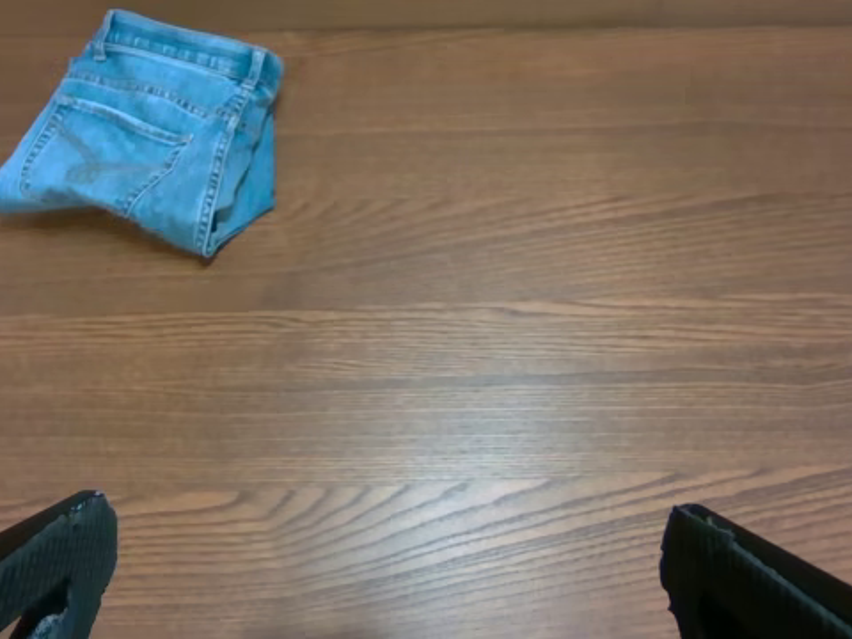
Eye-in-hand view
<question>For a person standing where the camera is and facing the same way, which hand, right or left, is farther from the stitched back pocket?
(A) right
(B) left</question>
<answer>(A) right</answer>
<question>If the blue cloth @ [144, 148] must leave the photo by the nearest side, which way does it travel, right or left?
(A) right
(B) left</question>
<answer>(B) left</answer>
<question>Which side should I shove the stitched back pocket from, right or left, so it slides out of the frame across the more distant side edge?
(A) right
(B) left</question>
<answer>(B) left</answer>
